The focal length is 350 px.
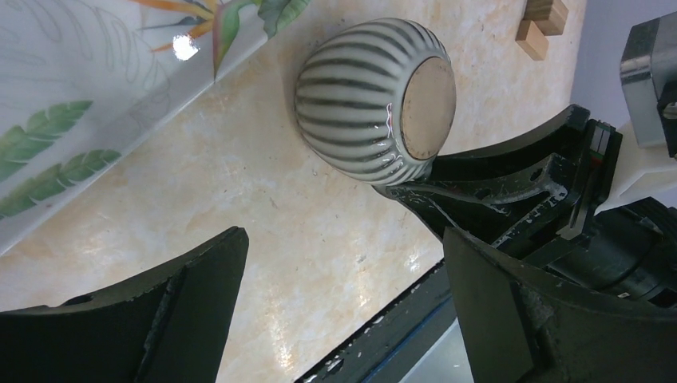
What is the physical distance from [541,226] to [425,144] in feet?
0.247

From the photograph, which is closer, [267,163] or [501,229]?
[501,229]

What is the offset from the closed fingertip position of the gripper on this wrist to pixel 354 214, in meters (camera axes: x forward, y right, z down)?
(0.146, 0.008, 0.000)

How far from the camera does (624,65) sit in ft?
0.419

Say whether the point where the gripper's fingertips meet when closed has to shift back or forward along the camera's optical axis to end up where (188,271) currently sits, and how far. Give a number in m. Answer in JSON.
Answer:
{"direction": "back", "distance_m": 0.055}

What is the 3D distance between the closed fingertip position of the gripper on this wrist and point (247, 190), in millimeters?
95

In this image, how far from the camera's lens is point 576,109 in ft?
0.604

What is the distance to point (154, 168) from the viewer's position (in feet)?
0.588

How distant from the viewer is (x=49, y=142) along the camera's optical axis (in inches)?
5.66

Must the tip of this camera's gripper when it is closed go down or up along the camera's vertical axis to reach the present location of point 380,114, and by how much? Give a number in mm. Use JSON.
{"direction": "up", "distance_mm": 60}

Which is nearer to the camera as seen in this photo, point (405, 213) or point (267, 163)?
point (267, 163)

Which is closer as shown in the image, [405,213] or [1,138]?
[1,138]

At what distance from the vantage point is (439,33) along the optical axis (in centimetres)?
31.4

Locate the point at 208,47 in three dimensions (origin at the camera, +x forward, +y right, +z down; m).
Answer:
(0.178, -0.070, -0.075)

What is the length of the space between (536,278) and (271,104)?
176 millimetres

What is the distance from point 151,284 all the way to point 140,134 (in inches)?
3.77

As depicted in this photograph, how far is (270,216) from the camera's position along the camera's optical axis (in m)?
0.237

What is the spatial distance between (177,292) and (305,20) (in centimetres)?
18.8

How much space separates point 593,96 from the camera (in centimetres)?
63.2

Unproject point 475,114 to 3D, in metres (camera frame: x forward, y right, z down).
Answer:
(0.397, 0.151, -0.089)

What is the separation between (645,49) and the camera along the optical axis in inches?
4.96

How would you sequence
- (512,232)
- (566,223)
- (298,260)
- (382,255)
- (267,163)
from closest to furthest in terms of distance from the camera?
(566,223) → (512,232) → (267,163) → (298,260) → (382,255)

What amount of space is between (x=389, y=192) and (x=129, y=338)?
0.656ft

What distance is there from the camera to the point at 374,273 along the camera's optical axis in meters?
0.337

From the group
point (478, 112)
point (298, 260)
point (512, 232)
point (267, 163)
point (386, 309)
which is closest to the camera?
point (512, 232)

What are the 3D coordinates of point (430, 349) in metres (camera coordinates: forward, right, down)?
(0.462, 0.116, 0.213)
